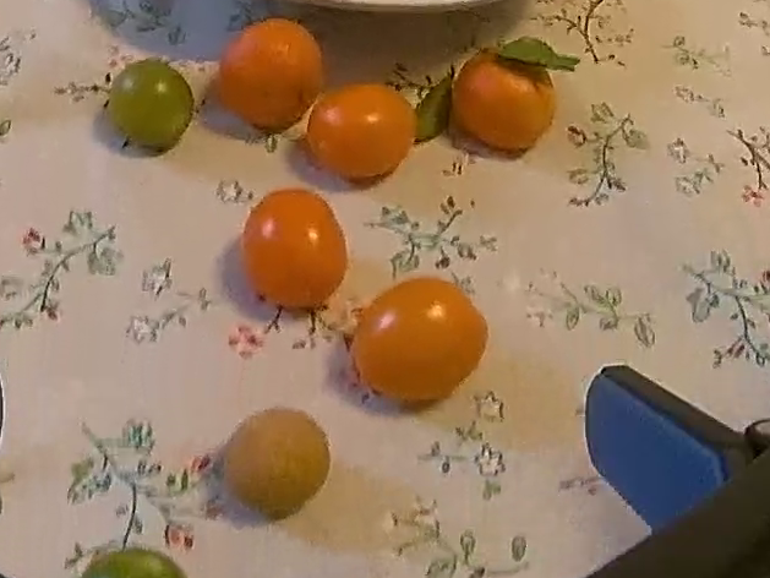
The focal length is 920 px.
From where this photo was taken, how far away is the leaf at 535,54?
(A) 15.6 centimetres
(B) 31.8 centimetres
(B)

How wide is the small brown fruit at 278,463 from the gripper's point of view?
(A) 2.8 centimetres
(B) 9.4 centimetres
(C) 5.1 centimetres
(A)

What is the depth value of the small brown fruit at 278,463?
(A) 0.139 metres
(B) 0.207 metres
(B)

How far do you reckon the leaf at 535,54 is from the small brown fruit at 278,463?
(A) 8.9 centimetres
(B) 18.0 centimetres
(B)

